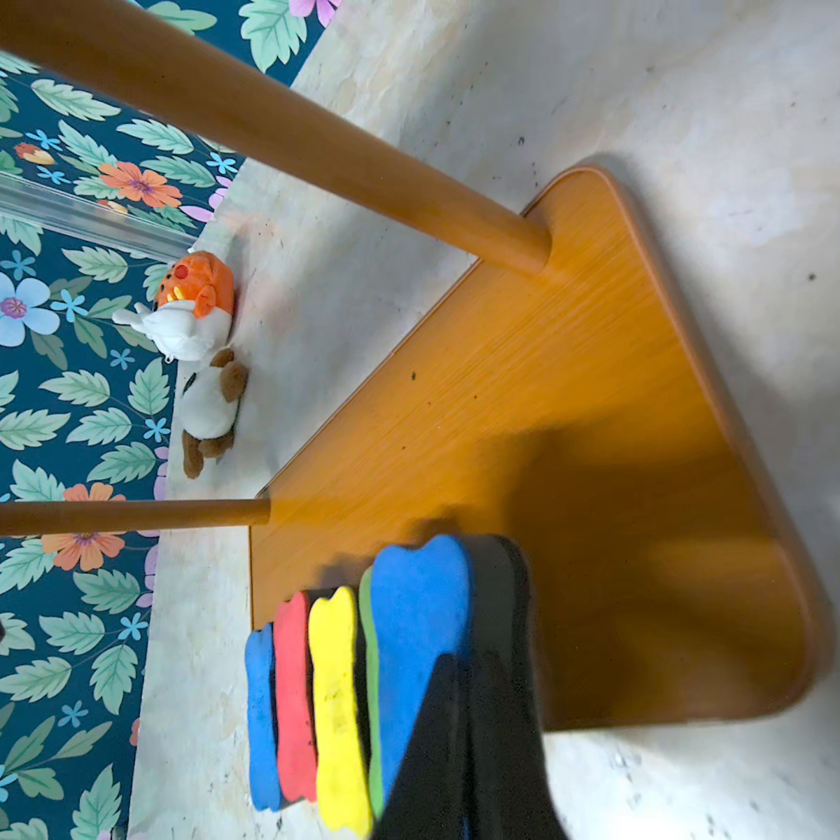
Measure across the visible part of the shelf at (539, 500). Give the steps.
Actual size ≈ 16.6 cm
Edge pixels: (387, 358), (768, 714)
Apparent size = √((768 - 387)² + (714 - 358)²) = 521 px
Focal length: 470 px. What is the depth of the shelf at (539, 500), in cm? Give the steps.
Distance from the camera = focal length · actual size / apparent size = 470 · 16.6 / 521 = 15.0 cm
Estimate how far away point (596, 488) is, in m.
0.125
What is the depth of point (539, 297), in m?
0.148
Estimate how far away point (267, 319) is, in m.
0.374
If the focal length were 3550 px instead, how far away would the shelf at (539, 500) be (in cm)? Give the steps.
Distance from the camera = focal length · actual size / apparent size = 3550 · 16.6 / 521 = 113.1 cm
